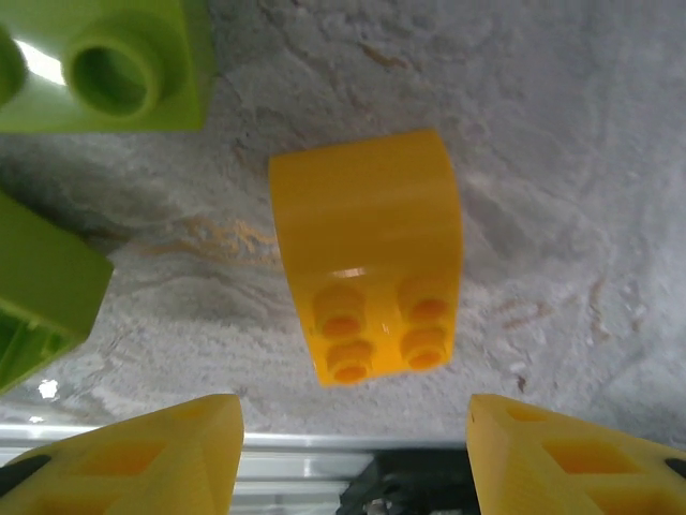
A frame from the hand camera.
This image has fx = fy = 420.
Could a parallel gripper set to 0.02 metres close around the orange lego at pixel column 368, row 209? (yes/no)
No
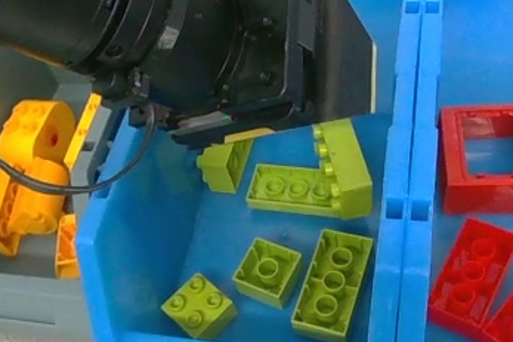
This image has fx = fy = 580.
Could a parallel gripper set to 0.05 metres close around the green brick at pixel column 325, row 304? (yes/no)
Yes
